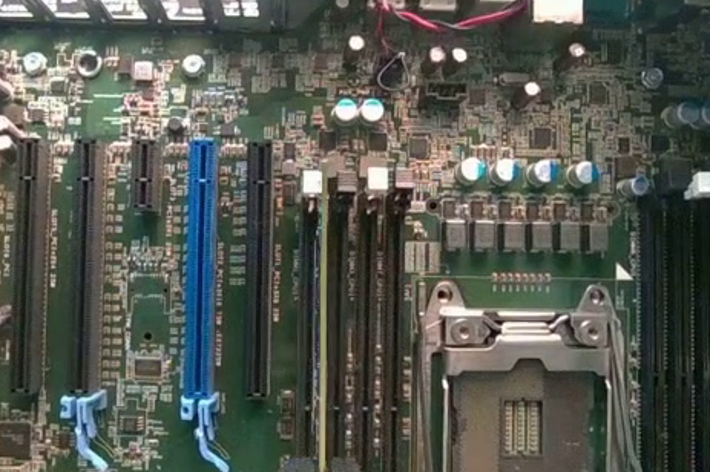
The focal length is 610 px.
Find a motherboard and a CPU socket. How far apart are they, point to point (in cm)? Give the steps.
Motherboard: at (158, 98), depth ≈ 22.2 cm
CPU socket: at (523, 405), depth ≈ 21.6 cm
Offset in the image plane ≈ 17.3 cm
Depth offset = 22.2 - 21.6 = 0.6 cm
Straight-line distance = sqrt(offset in the image plane^2 + depth offset^2) = sqrt(17.3^2 + 0.6^2) = 17.3 cm
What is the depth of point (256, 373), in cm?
21.1
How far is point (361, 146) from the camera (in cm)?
22.1
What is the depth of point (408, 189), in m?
0.203
